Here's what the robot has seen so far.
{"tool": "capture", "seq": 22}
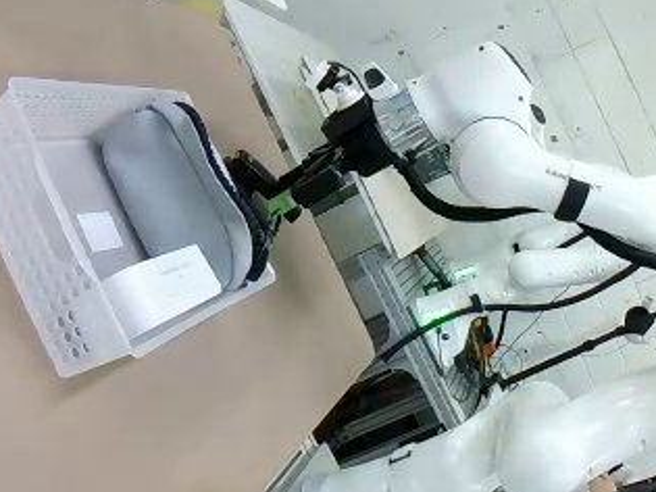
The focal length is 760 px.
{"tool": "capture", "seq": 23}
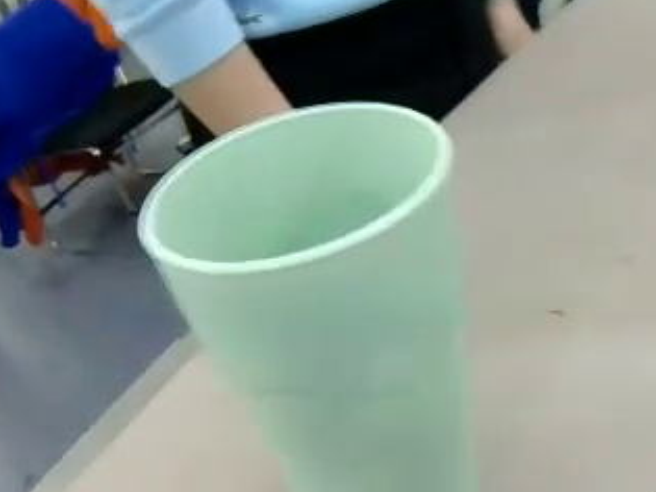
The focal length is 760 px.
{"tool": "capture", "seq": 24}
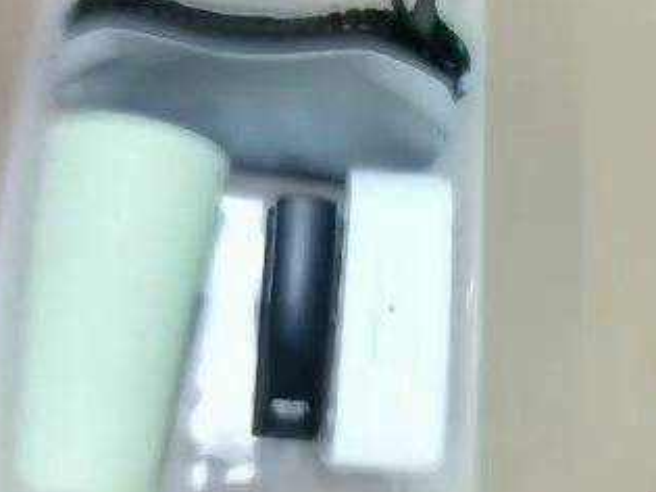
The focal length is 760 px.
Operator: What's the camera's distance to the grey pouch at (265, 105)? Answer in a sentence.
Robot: From the lens, the grey pouch at (265, 105) is about 345 millimetres away.
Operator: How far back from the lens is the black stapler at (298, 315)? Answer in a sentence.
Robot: From where the picture was taken, the black stapler at (298, 315) is about 342 millimetres away.
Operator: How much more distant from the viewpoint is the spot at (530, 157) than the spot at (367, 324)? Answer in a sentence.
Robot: The extra depth of the spot at (530, 157) over the spot at (367, 324) is 109 millimetres.
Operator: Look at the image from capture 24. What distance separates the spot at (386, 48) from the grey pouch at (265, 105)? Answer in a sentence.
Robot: The real-world distance between the spot at (386, 48) and the grey pouch at (265, 105) is approximately 64 millimetres.
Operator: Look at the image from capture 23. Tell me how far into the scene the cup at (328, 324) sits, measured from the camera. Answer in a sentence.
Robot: Along the camera's viewing axis, the cup at (328, 324) is 182 millimetres out.
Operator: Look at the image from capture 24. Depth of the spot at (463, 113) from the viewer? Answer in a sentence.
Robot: Judging by eye, the spot at (463, 113) is 347 millimetres from the camera.
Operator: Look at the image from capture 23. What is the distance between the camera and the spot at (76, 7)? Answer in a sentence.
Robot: The spot at (76, 7) lies at roughly 2344 millimetres from the camera.
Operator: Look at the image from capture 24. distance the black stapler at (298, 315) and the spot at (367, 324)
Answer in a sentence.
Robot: From the black stapler at (298, 315) to the spot at (367, 324) it is 39 millimetres.
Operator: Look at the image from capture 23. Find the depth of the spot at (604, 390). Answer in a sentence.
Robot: The camera sees the spot at (604, 390) at a depth of 318 millimetres.
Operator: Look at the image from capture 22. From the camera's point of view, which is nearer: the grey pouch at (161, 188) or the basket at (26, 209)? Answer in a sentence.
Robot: The grey pouch at (161, 188) and the basket at (26, 209) differ in depth, and the closer of them is the basket.
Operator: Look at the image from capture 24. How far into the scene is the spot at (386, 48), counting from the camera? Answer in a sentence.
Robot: Along the camera's viewing axis, the spot at (386, 48) is 316 millimetres out.
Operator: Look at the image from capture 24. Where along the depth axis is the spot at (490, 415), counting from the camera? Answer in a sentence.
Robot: The camera sees the spot at (490, 415) at a depth of 389 millimetres.
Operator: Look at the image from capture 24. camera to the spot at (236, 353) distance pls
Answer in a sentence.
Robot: The camera sees the spot at (236, 353) at a depth of 378 millimetres.
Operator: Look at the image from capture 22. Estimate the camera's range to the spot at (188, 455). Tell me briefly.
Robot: The spot at (188, 455) is at a depth of 609 millimetres.
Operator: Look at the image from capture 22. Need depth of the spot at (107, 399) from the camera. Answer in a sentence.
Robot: Looking through the camera, the spot at (107, 399) is about 553 millimetres away.
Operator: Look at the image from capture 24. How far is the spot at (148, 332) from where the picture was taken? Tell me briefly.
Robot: The depth of the spot at (148, 332) is 314 millimetres.
